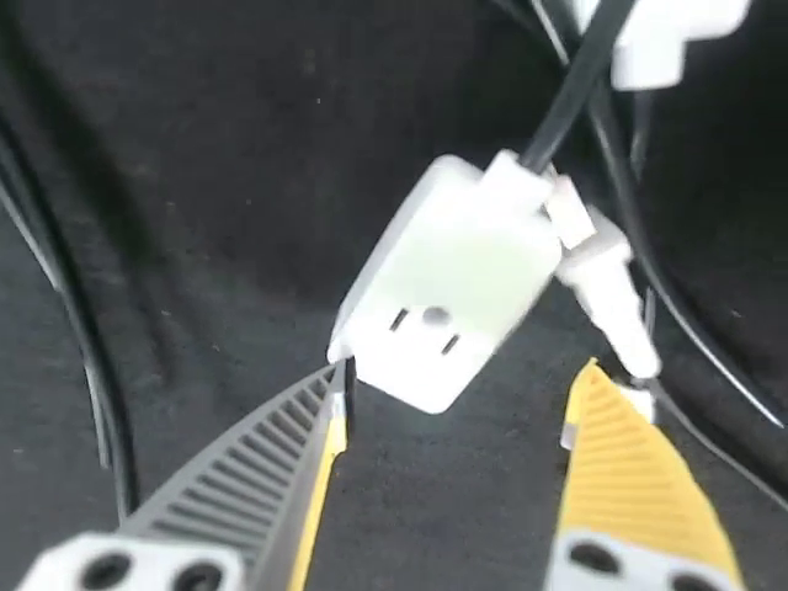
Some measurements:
estimated depth of the white socket block at x=466, y=255: 10.7 centimeters
the white socket block at x=466, y=255 width estimate: 3.2 centimeters
longest extent of the white socket block at x=466, y=255: 5.4 centimeters
